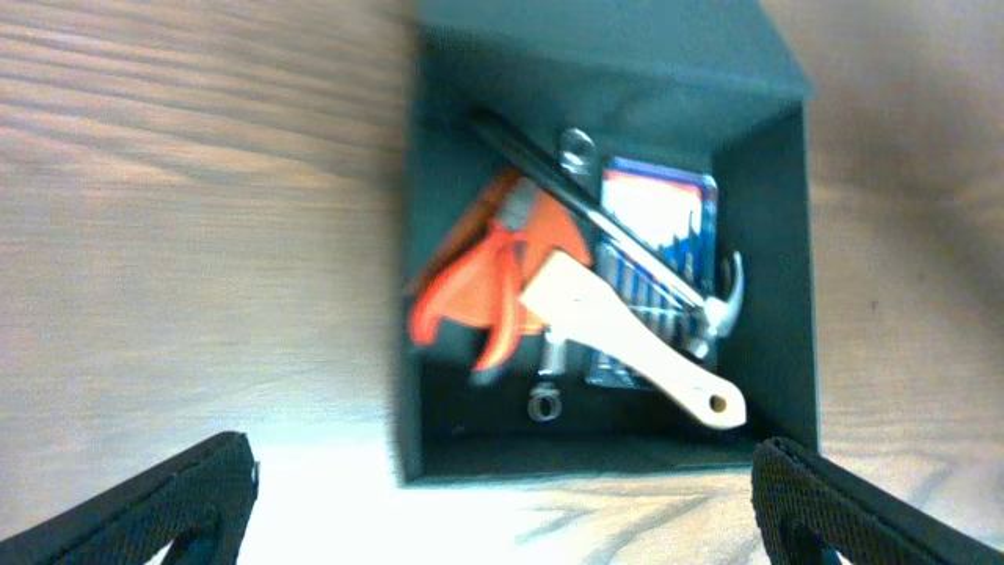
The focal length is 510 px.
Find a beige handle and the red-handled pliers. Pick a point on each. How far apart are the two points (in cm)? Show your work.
Beige handle: at (570, 297), depth ≈ 26.5 cm
Red-handled pliers: at (493, 251), depth ≈ 26.1 cm
Gap in the image plane ≈ 4.6 cm
Depth gap = 26.5 - 26.1 = 0.4 cm
Total distance = √(gap in the image plane² + depth gap²) = √(4.6² + 0.4²) = 4.6 cm
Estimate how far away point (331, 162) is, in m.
0.273
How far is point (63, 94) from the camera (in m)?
0.245
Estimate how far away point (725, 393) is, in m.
0.259
